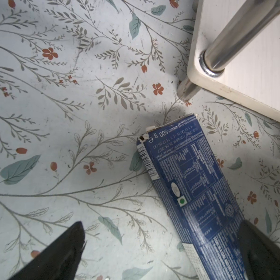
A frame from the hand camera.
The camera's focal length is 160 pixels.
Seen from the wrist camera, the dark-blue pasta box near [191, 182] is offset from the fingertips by 33 mm to the right.
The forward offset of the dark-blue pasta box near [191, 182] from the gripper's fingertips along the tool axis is 66 mm.
